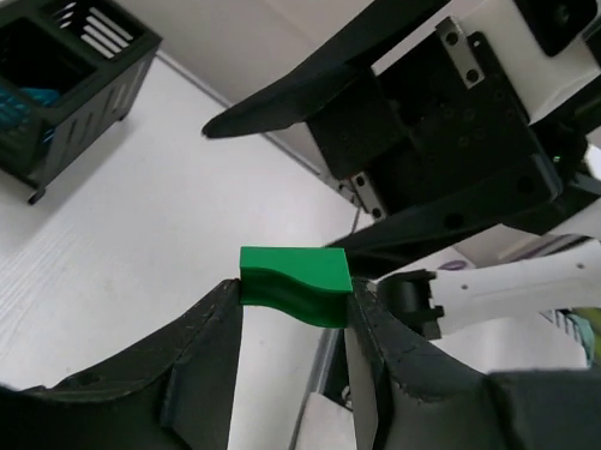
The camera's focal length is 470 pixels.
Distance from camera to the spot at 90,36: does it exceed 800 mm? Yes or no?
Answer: no
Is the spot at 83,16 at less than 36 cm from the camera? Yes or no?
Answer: no
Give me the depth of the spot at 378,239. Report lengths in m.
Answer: 0.203 m
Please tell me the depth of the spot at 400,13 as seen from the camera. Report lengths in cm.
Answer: 20.9 cm
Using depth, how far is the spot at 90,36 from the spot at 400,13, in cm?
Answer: 44.6 cm
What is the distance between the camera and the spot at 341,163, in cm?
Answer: 26.0 cm
